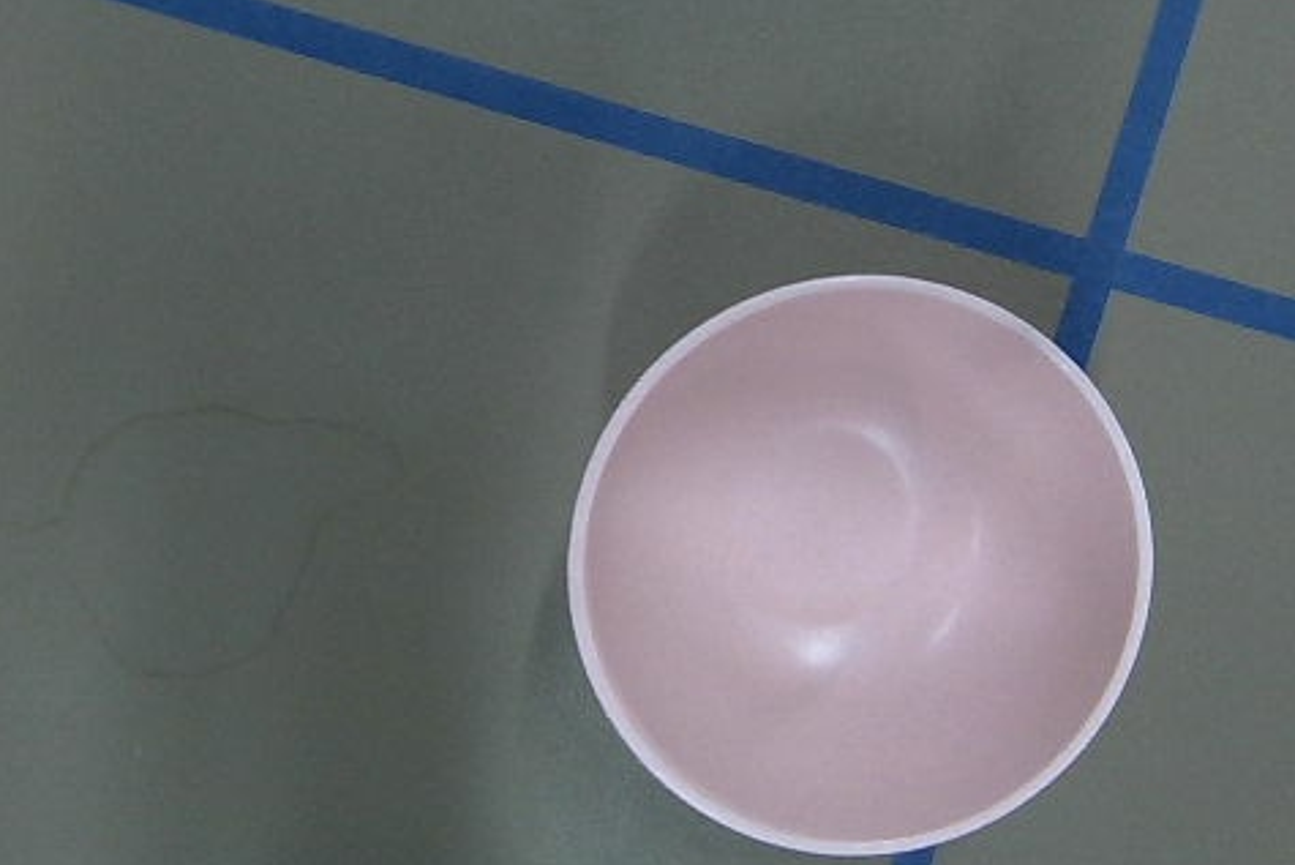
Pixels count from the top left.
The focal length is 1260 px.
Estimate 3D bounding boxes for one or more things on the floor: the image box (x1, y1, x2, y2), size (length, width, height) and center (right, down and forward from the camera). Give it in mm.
pink bowl: [570, 276, 1151, 854], [121, 120, 56], [45, 26, 296] mm

